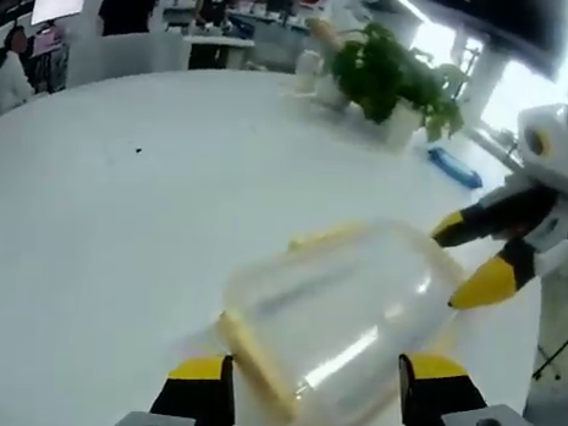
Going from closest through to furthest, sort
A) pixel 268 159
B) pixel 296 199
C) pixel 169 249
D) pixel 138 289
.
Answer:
1. pixel 138 289
2. pixel 169 249
3. pixel 296 199
4. pixel 268 159

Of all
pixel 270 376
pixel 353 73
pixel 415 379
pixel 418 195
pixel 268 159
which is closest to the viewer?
pixel 415 379

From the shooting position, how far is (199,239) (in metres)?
0.240

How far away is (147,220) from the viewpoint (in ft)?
0.796

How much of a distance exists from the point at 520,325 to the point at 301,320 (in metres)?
0.345

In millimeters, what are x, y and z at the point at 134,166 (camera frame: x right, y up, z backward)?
(-202, 66, -305)

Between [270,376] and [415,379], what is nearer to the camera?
[415,379]

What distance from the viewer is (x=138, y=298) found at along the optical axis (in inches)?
7.02

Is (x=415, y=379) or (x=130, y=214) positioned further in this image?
(x=130, y=214)

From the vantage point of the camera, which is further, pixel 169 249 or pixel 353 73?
pixel 353 73

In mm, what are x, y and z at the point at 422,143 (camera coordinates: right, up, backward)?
(440, 237, -739)

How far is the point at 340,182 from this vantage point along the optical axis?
1.262 ft

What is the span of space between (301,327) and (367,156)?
1.357 feet

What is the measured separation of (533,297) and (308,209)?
0.442 metres

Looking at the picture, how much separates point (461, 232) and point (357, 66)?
0.499 meters

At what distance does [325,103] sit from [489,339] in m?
0.718

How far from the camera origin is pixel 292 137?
474 mm

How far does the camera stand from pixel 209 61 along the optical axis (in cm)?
295.2

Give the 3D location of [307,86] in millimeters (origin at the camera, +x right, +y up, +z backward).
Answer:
(65, 423, -786)

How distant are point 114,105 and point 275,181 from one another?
450mm

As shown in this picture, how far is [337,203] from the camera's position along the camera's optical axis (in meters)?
0.340

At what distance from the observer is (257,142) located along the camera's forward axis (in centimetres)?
42.3

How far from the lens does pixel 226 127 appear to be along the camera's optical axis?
0.445 metres
